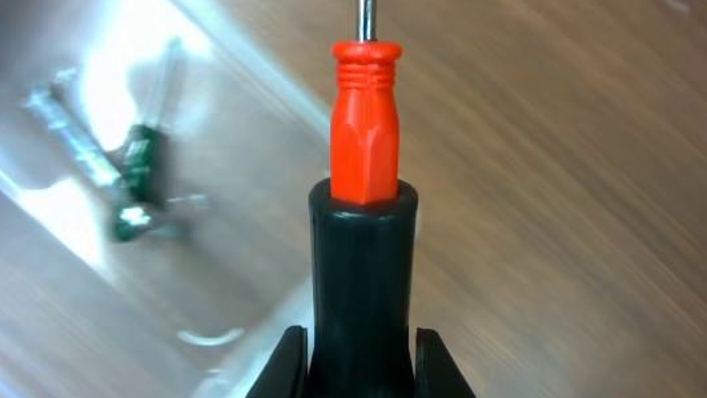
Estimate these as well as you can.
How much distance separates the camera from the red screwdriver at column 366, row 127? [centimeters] The depth is 7.3 cm.
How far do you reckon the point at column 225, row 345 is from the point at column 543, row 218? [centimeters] The distance is about 22.5 cm.
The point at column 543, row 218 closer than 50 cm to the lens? yes
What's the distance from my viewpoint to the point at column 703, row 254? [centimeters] Roughly 28.0 cm.
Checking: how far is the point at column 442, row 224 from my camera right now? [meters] I'd estimate 0.281 m.
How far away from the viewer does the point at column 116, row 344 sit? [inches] The depth is 11.3 in.
